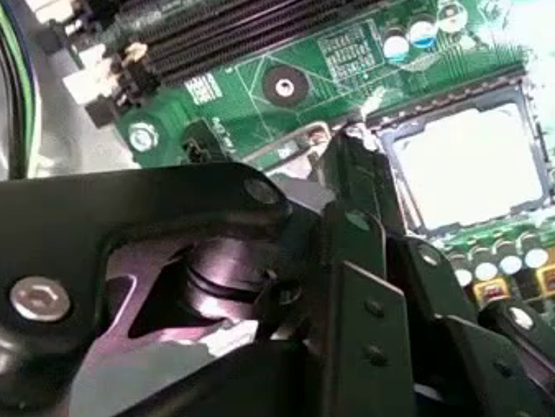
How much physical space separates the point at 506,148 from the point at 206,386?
0.119 metres

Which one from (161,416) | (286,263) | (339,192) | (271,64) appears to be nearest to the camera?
(161,416)

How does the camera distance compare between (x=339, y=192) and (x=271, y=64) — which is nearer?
(x=339, y=192)

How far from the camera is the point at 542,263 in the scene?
0.182 meters

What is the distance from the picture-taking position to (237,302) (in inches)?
4.44

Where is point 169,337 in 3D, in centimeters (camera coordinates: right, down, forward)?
(-1.8, 2.1, 10.8)

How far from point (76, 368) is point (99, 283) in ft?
0.035

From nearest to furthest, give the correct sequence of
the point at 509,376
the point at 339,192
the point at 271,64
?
the point at 509,376 < the point at 339,192 < the point at 271,64

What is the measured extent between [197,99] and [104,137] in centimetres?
3.9

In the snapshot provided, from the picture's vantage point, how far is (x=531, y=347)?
11.3cm

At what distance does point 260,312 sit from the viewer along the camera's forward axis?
111mm

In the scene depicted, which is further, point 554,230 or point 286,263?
point 554,230

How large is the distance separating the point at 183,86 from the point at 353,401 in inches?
4.76

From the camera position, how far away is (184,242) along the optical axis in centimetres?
10.0

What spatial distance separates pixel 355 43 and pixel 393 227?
5.5cm

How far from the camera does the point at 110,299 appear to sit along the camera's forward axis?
0.314ft

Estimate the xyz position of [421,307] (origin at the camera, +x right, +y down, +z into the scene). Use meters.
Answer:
(0.024, 0.017, 0.109)

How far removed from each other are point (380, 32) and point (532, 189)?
0.195 feet

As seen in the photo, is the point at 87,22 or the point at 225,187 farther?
the point at 87,22

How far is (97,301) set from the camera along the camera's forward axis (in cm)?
7.6

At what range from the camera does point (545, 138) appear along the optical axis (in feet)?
0.559

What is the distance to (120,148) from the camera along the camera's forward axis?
0.200 meters

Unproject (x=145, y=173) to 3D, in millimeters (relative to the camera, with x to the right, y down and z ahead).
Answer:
(-21, -6, 103)
